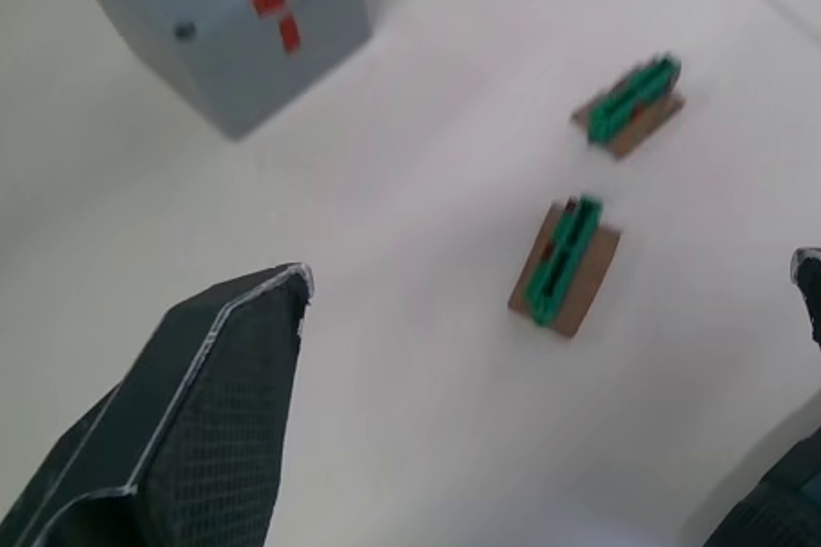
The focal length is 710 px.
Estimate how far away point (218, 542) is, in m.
0.07
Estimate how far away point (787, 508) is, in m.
0.18
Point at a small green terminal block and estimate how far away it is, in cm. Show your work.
Pixel: (573, 230)
Opposite edges: (533, 319), (590, 198)
Apparent span = √((590 - 533)² + (319 - 198)²) = 134 px
True span ≈ 4.5 cm
Depth = focal length × true span / apparent span = 710 × 4.5 / 134 = 23.8 cm
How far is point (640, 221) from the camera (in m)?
0.24
